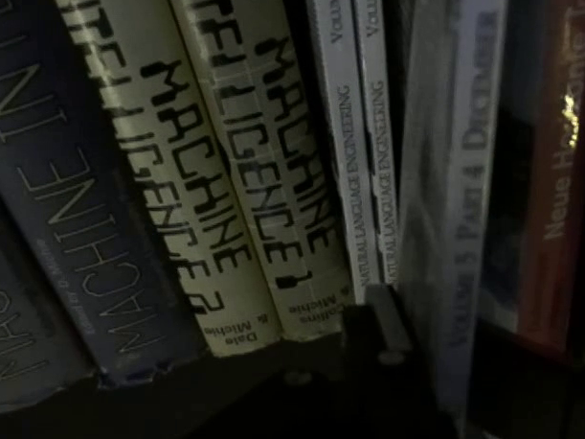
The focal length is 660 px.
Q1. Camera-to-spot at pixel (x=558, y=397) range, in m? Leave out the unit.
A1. 0.125

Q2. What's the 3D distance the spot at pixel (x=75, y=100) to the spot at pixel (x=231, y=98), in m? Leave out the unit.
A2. 0.043

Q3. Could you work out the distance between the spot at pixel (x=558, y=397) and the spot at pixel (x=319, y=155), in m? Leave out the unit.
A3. 0.105

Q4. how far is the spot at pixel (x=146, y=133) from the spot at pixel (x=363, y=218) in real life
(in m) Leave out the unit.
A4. 0.070

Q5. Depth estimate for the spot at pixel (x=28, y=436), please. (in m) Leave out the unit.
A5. 0.354

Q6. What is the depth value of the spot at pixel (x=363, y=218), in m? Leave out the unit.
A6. 0.203

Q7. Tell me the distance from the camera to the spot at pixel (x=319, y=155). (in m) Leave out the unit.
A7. 0.204

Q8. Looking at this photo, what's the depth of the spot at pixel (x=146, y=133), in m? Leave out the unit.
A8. 0.189

